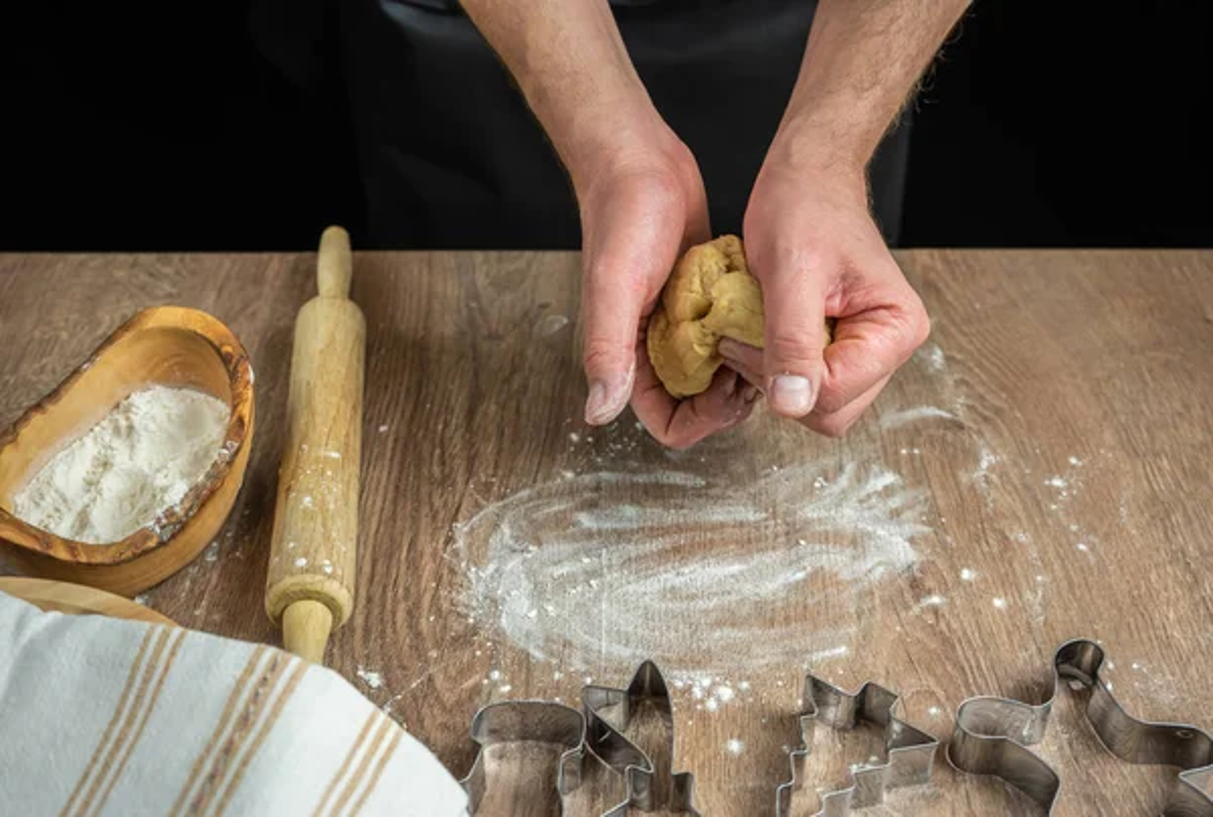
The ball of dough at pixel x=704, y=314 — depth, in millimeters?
1303mm.

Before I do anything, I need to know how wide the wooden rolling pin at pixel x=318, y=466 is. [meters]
0.042m.

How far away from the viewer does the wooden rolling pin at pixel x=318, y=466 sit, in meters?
1.299m.

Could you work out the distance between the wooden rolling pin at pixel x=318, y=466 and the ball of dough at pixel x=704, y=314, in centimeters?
24.0cm.

